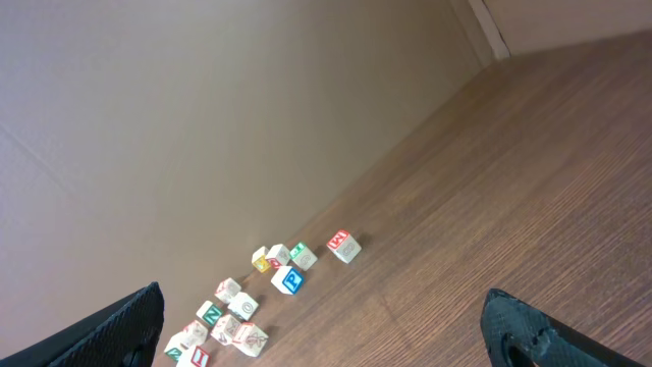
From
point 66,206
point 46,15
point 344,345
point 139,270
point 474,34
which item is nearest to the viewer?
point 344,345

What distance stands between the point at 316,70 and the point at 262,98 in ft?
0.357

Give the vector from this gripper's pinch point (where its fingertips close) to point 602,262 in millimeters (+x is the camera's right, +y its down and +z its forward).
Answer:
(210, 25, 150)

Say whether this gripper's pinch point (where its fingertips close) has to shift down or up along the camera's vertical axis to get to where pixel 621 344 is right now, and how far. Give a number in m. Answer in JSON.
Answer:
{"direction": "down", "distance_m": 0.065}

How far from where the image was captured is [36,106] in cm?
48.7

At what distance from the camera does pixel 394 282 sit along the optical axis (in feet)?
1.219

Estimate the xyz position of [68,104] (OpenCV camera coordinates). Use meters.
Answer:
(-0.387, -0.119, 0.498)

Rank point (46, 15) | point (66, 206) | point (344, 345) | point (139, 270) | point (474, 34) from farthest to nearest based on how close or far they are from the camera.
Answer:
point (474, 34), point (139, 270), point (66, 206), point (46, 15), point (344, 345)

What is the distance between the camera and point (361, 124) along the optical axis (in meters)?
0.638

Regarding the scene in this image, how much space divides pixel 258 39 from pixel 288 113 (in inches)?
5.24

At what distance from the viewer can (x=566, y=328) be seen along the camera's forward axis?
69 millimetres

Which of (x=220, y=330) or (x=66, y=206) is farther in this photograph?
(x=66, y=206)

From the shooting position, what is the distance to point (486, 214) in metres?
0.359

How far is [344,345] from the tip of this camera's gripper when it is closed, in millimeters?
287

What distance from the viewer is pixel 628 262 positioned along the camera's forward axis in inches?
9.22

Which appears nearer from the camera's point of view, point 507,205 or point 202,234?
point 507,205

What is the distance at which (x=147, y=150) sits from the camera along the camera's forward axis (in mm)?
544

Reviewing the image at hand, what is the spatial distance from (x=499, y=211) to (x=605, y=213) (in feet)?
0.300

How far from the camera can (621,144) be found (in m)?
0.315

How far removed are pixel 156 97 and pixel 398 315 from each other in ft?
1.581

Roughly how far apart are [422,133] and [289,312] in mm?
400

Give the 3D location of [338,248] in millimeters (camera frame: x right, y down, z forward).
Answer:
(22, 90, 454)

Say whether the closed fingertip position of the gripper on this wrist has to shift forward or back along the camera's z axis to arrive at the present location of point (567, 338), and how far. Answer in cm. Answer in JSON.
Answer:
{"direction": "back", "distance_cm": 3.0}

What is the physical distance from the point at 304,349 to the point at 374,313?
0.316ft

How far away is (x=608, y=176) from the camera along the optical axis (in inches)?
11.69

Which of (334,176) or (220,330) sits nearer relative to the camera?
(220,330)

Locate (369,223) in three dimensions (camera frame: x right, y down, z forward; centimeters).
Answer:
(7.1, 6.3, 50.3)
